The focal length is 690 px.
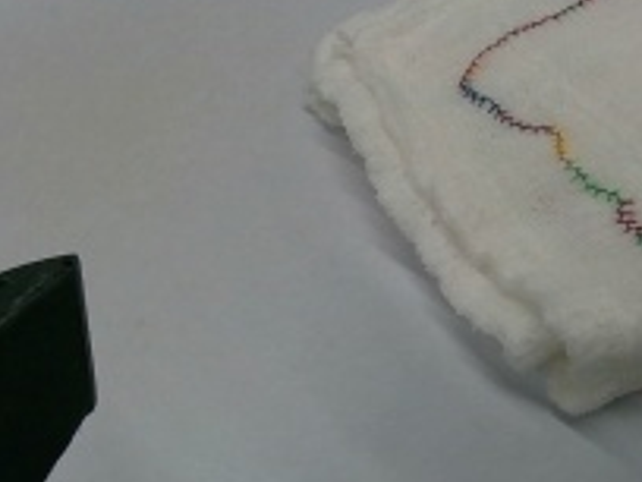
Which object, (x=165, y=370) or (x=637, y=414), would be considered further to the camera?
(x=165, y=370)

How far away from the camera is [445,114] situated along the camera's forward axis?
0.545 feet

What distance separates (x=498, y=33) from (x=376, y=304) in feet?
0.267

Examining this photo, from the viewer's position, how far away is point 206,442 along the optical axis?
14.7cm

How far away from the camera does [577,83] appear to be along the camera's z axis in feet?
0.518

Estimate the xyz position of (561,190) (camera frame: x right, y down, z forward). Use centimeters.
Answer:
(5.1, -1.1, 14.1)

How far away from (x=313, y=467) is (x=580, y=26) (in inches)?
4.85

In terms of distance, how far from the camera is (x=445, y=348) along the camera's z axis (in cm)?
14.3

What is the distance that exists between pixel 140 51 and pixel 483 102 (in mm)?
141

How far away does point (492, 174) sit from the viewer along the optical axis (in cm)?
14.9

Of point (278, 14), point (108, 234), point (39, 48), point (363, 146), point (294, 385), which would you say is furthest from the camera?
point (39, 48)

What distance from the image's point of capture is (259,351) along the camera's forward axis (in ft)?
0.515

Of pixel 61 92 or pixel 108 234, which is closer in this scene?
pixel 108 234

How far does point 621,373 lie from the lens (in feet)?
0.392

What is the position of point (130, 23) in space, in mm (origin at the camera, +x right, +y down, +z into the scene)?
(-73, -84, 266)

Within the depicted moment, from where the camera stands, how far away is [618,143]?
14.3 cm

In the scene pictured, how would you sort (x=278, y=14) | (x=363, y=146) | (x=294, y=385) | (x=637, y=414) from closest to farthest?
(x=637, y=414) → (x=294, y=385) → (x=363, y=146) → (x=278, y=14)

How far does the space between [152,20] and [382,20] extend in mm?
105

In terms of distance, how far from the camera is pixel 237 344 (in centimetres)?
16.0

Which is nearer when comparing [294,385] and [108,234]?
[294,385]

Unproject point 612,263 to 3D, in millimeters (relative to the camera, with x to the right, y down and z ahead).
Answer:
(55, 4, 126)

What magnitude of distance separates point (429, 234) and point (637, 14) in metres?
0.080

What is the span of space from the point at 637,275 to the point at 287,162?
101 mm
